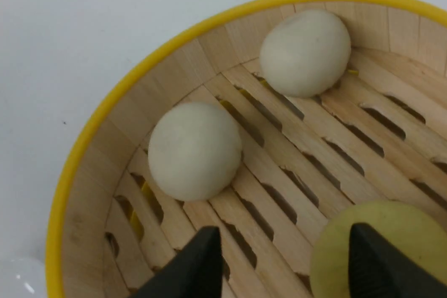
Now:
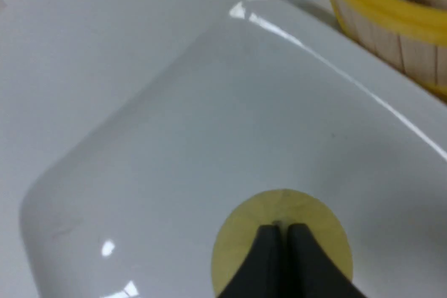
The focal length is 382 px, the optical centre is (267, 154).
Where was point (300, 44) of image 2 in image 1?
out of view
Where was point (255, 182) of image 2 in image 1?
out of view
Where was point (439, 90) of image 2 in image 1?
out of view
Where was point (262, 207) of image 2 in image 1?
moved
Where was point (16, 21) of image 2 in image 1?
out of view
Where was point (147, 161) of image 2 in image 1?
out of view
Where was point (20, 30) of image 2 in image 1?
out of view
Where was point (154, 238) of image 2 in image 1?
out of view
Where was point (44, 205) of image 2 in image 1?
out of view
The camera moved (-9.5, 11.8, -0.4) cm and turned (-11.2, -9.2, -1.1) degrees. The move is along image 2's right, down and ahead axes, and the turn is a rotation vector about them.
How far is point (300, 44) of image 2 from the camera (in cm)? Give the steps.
In image 1: out of view, so can't triangulate
Depth ≈ 24.7 cm
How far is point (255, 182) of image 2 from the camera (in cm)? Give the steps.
In image 1: out of view, so can't triangulate
Depth ≈ 22.8 cm
